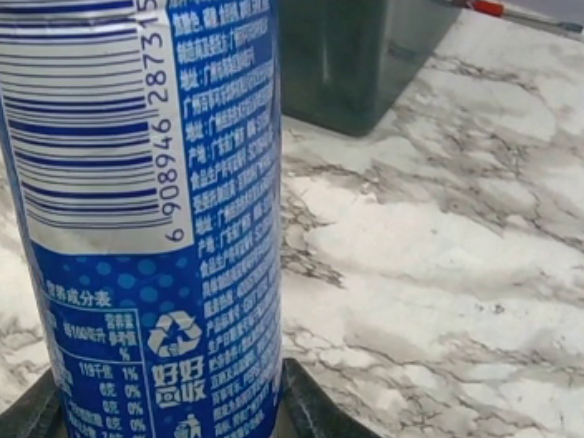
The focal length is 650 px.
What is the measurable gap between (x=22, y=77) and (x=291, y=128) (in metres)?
0.49

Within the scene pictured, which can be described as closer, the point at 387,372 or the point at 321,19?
the point at 387,372

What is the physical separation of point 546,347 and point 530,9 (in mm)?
358

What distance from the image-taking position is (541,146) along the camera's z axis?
537mm

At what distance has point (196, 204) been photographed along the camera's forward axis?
0.290ft

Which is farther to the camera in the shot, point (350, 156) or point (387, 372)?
point (350, 156)

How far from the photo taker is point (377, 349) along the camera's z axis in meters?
0.43

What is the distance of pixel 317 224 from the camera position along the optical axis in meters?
0.50

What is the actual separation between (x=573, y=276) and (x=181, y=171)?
429 millimetres

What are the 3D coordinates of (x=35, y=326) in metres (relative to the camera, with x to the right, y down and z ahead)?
(-0.186, 0.077, 0.451)

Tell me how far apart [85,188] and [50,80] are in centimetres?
1.4

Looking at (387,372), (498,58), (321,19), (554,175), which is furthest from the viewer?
(498,58)

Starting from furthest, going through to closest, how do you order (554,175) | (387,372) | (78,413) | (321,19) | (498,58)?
(498,58) > (554,175) > (321,19) > (387,372) > (78,413)

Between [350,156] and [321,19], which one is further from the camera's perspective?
[350,156]

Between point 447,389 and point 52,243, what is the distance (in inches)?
14.31

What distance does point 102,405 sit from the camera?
9.8 centimetres

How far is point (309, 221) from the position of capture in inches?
19.70

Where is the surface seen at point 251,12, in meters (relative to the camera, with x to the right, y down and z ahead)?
(-0.006, -0.027, 0.087)

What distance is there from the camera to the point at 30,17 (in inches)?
2.92

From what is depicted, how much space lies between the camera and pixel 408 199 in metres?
0.51

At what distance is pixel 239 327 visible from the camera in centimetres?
10.1

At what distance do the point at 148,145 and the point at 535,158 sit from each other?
0.49m

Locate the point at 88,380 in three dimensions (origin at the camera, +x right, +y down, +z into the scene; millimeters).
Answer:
(-32, 25, 97)
